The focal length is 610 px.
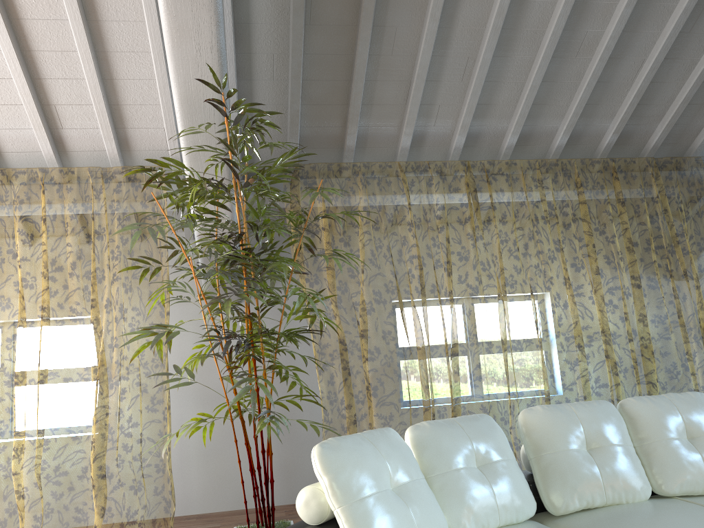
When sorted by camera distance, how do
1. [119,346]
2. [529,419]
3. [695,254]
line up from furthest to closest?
[119,346] → [695,254] → [529,419]

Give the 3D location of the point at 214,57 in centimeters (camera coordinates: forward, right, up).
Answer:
(326, -74, 110)

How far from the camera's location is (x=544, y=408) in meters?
2.61

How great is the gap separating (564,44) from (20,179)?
10634 mm

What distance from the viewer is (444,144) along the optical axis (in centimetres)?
478

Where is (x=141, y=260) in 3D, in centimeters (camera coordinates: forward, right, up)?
(311, -107, 2)

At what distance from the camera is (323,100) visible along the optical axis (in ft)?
14.1

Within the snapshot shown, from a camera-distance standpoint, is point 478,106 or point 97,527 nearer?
point 478,106

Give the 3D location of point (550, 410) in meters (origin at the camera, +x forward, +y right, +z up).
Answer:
(2.60, 0.85, -0.62)

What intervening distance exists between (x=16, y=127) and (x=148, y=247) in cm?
735

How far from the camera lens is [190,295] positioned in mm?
5113

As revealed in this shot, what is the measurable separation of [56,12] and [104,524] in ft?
29.6

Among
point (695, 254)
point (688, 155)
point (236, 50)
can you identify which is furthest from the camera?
point (695, 254)

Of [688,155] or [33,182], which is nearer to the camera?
[688,155]

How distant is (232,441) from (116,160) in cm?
236

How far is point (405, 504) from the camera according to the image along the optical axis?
2.02 m

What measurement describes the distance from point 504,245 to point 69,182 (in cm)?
806

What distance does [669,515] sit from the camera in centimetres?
223

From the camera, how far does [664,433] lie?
2592mm

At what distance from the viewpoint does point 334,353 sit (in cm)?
1034

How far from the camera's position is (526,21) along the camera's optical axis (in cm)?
401

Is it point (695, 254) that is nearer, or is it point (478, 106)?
point (478, 106)

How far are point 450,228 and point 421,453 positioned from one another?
8.06m
